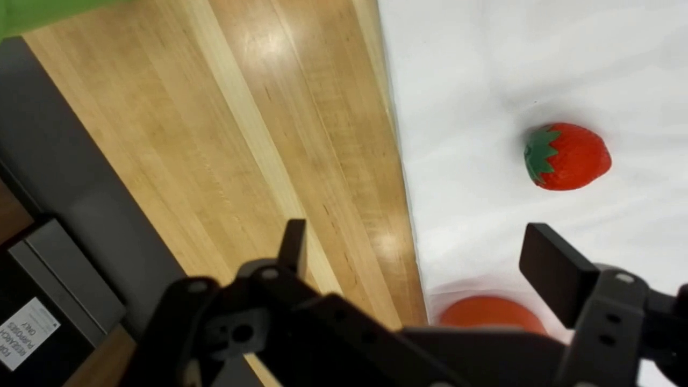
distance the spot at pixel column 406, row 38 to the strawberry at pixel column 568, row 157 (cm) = 13.0
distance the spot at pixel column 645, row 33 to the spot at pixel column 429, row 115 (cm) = 13.4
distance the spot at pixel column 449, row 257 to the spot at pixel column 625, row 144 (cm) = 16.1
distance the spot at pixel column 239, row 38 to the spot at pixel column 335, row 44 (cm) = 7.7
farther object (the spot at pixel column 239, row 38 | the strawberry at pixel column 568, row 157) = spot at pixel column 239, row 38
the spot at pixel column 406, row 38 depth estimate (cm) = 26.8
